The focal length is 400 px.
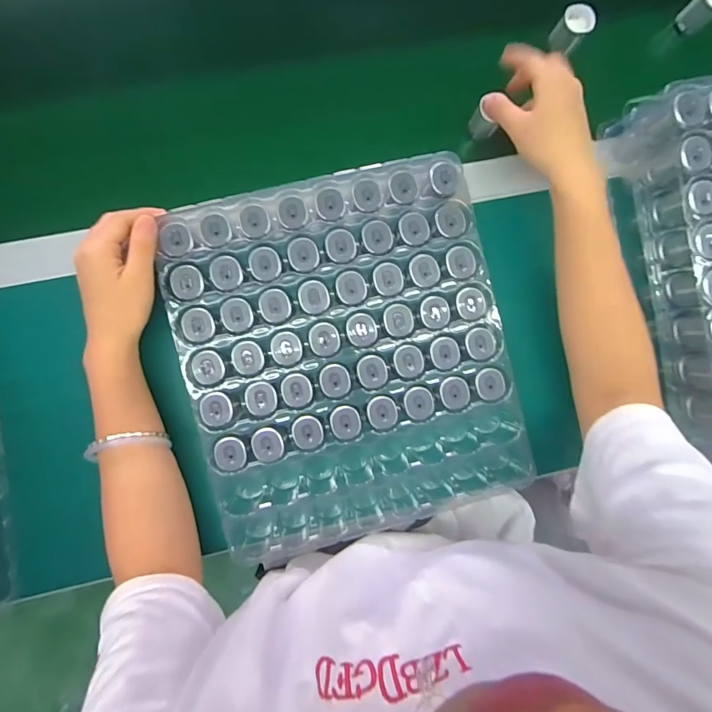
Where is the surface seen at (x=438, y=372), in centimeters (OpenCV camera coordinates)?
(7.7, 1.5, 37.0)

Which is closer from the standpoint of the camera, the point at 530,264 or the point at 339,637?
the point at 339,637

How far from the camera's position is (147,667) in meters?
0.235

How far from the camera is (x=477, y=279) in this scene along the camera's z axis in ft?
1.226

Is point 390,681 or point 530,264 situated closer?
point 390,681

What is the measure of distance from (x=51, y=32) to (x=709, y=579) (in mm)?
1227

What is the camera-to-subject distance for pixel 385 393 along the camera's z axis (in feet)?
1.211

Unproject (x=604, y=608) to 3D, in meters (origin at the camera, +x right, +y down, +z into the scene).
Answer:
(0.141, 0.144, 0.225)

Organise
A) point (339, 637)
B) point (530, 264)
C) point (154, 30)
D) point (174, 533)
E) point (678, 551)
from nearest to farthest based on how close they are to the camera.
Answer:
point (678, 551), point (339, 637), point (174, 533), point (530, 264), point (154, 30)

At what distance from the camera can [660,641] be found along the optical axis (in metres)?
0.195

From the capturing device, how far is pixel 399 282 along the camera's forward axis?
369 millimetres

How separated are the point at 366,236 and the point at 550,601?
12.27 inches

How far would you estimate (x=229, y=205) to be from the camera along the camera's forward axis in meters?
0.358

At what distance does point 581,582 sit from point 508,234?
338mm

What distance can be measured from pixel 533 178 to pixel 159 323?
387mm

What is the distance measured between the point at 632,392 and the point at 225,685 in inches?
14.87

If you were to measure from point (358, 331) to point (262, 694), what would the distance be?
10.42 inches

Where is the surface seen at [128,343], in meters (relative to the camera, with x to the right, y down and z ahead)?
(-0.197, -0.011, 0.343)

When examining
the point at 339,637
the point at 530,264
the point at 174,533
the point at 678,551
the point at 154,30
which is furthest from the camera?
the point at 154,30

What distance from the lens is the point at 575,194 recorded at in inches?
13.20

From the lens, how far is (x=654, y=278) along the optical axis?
390 millimetres

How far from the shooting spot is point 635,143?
0.395m

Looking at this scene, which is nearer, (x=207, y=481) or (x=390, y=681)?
(x=390, y=681)
